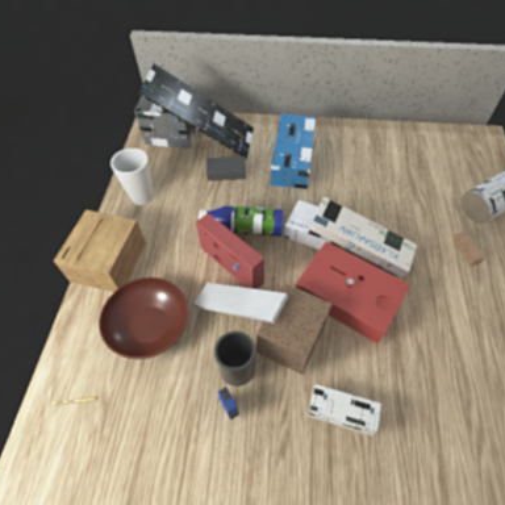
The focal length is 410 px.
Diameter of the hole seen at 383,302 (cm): 2.6
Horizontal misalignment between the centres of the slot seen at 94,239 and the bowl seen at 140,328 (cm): 15.2
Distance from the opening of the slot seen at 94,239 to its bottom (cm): 0.4
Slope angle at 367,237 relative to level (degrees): 14
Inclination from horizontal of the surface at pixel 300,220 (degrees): 0
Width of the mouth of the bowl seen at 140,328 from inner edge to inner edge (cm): 13.1
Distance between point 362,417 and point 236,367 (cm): 19.2
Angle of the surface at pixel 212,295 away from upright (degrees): 60
